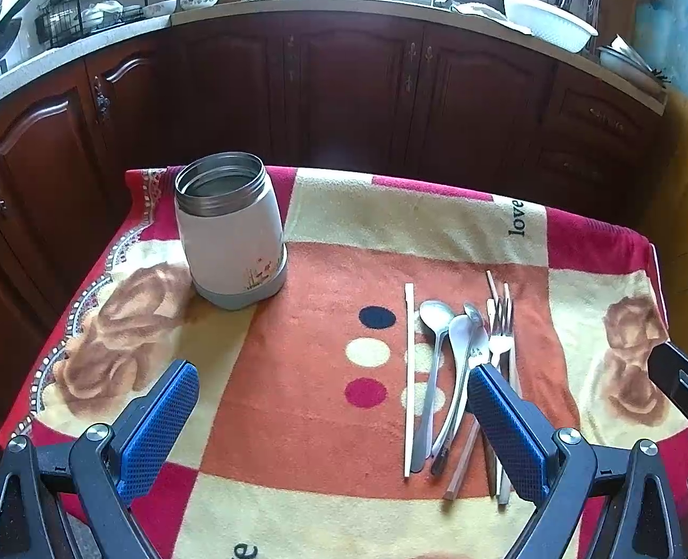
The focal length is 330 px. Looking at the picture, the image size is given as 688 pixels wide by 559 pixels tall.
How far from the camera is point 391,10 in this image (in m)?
0.670

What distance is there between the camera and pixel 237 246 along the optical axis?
0.269 m

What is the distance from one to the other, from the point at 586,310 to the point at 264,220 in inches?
15.80

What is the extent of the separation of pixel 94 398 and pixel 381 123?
101.5 centimetres

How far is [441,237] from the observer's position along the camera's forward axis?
1.249 feet

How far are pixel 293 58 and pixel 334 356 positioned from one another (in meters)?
0.920

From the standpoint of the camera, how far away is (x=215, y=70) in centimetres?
86.0

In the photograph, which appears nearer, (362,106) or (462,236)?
(462,236)

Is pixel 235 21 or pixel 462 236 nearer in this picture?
pixel 462 236

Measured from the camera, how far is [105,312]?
303 millimetres

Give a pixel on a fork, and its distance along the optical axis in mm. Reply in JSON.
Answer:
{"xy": [500, 334], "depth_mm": 314}

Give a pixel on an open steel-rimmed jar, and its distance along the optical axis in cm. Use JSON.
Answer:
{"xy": [230, 233], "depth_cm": 25.8}

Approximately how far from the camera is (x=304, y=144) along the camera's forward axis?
3.463 feet

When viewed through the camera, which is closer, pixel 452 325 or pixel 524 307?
pixel 452 325

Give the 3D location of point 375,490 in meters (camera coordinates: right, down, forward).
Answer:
(0.025, 0.162, 0.214)

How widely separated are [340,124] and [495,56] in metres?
0.545

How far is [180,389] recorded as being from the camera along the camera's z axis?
9.6 cm

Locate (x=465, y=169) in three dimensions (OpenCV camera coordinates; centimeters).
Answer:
(41.4, -37.1, 102.3)

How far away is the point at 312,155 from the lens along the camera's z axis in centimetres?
108.7
